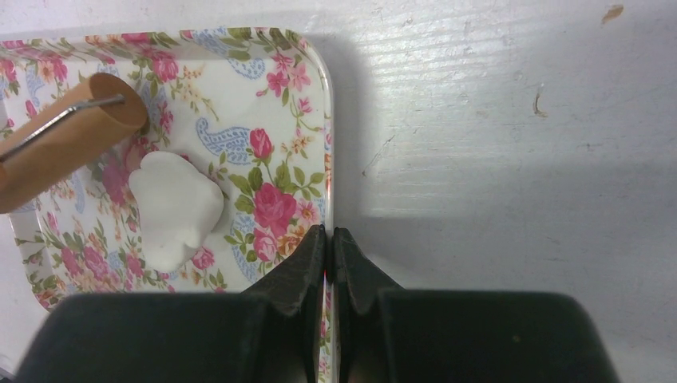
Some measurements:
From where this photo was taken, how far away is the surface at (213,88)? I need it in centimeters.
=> 16.0 cm.
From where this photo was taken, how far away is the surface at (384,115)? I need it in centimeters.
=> 13.1 cm.
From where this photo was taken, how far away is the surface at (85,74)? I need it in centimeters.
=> 19.7 cm.
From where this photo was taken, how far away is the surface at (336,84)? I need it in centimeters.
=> 13.6 cm.
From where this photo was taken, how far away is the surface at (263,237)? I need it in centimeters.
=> 17.2 cm.
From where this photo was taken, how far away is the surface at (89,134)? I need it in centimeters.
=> 16.6 cm.
